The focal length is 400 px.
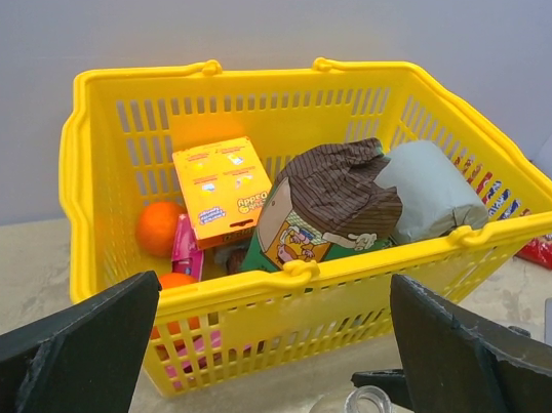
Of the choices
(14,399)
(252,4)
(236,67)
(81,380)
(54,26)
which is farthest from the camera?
(236,67)

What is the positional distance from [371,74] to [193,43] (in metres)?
0.239

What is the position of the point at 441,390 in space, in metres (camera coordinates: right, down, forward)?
(0.041, 0.046, 0.095)

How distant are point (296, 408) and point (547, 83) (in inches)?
28.77

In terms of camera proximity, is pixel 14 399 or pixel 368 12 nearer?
pixel 14 399

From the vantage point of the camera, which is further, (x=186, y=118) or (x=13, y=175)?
(x=13, y=175)

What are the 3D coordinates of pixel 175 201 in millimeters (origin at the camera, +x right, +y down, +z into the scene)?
(-142, -7, 578)

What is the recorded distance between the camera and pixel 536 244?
24.74 inches

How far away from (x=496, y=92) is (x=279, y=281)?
25.33 inches

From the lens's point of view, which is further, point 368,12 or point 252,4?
point 368,12

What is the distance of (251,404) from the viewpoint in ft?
1.447

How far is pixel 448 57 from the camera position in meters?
0.624

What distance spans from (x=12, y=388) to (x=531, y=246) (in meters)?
0.725

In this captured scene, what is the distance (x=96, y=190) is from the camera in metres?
0.347

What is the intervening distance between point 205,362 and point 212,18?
1.272 ft

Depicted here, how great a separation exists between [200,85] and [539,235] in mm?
399

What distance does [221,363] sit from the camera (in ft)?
1.303

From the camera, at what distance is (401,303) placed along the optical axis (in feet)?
0.428

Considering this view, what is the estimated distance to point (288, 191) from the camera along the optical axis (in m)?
0.356

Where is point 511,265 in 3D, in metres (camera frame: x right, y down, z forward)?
(0.387, 0.098, 0.634)

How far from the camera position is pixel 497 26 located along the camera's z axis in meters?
0.608

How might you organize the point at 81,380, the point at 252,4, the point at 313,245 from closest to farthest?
1. the point at 81,380
2. the point at 313,245
3. the point at 252,4

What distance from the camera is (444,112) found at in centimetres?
50.8
